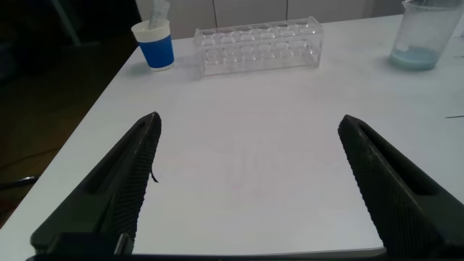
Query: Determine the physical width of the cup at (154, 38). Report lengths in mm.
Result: 62 millimetres
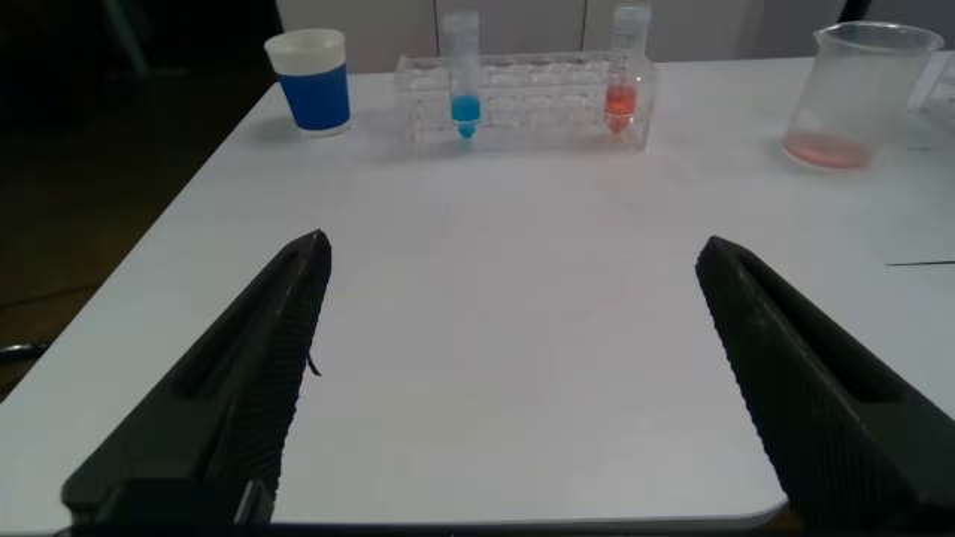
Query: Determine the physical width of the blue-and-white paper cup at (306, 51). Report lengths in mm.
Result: 61 millimetres
